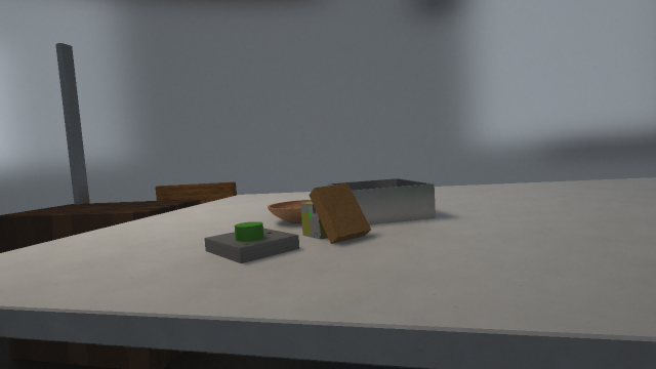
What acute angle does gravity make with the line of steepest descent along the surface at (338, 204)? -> ~35°.
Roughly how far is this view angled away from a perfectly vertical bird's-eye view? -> ~86°.
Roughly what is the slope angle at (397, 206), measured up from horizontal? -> ~90°.
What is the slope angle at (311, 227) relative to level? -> ~90°.
